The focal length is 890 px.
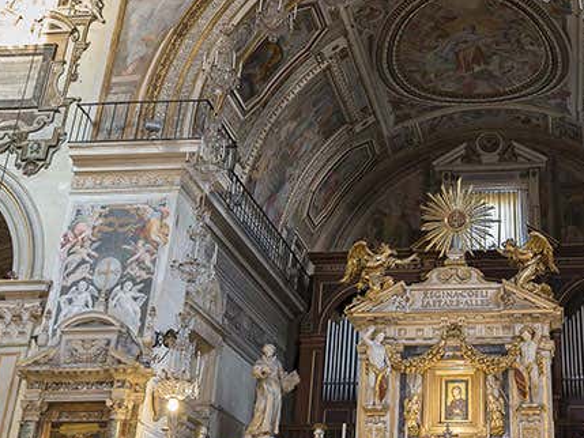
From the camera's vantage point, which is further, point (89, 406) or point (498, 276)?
point (498, 276)

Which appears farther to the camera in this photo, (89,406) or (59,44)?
(59,44)

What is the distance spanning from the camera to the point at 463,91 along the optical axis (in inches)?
714

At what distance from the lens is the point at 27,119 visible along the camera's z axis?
14135 millimetres

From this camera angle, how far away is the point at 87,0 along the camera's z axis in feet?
49.0

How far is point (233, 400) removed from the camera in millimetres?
14664

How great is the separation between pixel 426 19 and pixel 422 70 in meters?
1.48

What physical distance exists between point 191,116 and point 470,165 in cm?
788

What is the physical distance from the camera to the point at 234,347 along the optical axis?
48.5 feet

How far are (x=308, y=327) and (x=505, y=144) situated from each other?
6.13m

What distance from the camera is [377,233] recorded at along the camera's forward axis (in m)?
20.2

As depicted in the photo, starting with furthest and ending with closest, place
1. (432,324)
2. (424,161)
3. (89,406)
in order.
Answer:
(424,161), (432,324), (89,406)

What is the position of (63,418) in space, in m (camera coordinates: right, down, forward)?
(-2.80, 2.50, 11.68)

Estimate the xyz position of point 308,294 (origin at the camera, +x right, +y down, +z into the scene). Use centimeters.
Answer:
(37, 154, 1828)

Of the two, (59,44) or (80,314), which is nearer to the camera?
(80,314)

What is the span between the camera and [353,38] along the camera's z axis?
52.9 feet

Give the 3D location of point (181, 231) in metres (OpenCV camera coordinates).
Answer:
(-1.51, 0.18, 12.94)

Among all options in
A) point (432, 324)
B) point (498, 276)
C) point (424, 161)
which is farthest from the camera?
point (424, 161)

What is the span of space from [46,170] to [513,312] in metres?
7.30

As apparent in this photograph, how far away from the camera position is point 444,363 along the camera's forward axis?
13.5 meters

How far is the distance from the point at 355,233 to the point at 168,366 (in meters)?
9.13

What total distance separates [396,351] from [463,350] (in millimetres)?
1057

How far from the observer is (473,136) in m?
19.6
